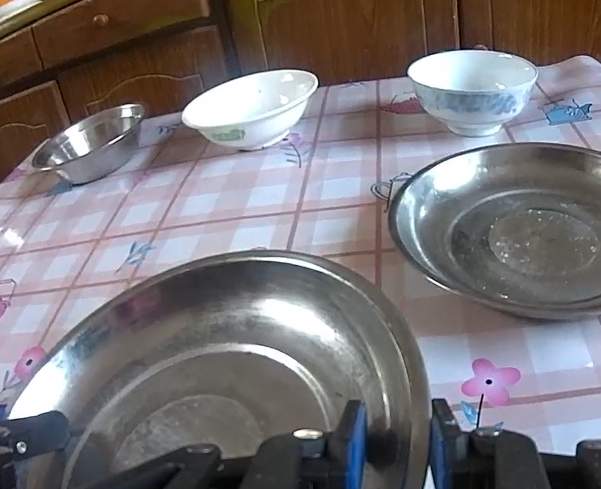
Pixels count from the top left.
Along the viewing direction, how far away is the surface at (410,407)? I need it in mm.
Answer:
132 mm
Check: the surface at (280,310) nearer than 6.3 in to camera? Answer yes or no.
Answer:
no
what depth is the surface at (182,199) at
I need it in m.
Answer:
0.490 m
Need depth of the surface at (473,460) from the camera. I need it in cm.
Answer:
8.9 cm
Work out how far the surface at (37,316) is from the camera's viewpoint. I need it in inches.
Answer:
15.6 in
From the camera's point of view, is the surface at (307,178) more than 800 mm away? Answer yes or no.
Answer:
no
